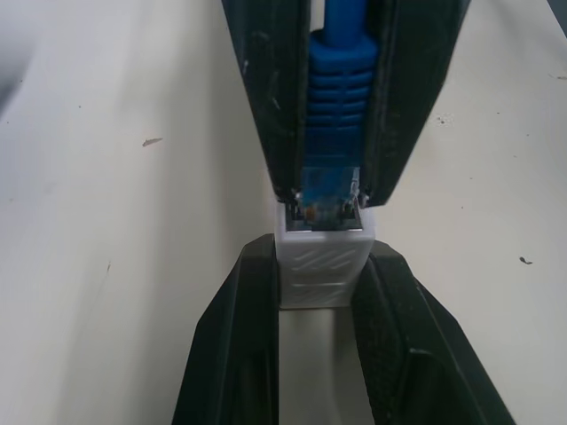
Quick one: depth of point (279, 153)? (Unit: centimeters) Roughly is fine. 6 cm, roughly.
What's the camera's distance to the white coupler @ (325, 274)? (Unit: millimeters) About 80 mm from the camera.
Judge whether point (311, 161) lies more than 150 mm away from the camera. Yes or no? no
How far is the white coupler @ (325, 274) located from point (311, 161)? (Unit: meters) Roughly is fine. Approximately 0.03 m.
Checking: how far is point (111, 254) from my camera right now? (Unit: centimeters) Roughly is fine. I'd say 11 cm.
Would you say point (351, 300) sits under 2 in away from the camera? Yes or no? no
